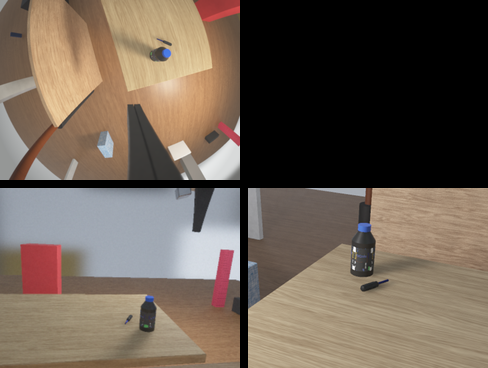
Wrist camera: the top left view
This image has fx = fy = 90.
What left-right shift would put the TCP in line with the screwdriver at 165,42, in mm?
196 millimetres to the right

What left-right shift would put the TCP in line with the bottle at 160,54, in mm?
129 millimetres to the right

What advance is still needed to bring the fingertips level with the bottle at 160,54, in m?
0.250 metres

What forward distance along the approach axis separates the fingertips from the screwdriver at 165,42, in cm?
33.9 centimetres

